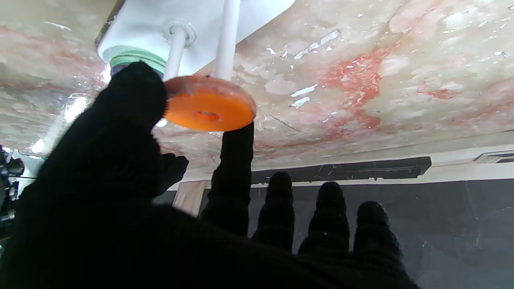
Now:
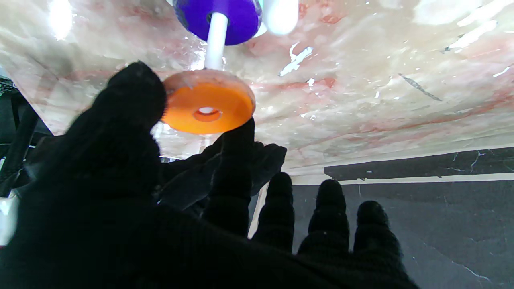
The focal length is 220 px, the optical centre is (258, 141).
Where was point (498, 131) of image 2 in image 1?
[344, 152]
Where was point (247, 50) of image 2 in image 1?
hidden
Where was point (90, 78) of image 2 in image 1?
[5, 86]
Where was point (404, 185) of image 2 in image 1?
hidden
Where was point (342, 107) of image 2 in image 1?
hidden
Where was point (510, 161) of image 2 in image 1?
[350, 172]
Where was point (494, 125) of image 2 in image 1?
[339, 148]
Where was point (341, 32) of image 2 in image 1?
hidden
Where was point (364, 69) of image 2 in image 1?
hidden
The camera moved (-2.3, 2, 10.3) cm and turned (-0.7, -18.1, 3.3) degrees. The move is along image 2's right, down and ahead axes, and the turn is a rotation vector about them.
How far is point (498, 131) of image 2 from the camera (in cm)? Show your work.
In image 1: (344, 152)
Lens distortion: too large to triangulate
Depth by eye: about 37.0 cm
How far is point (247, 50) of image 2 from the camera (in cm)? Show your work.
In image 1: hidden, so can't triangulate
Depth by eye: about 19.9 cm
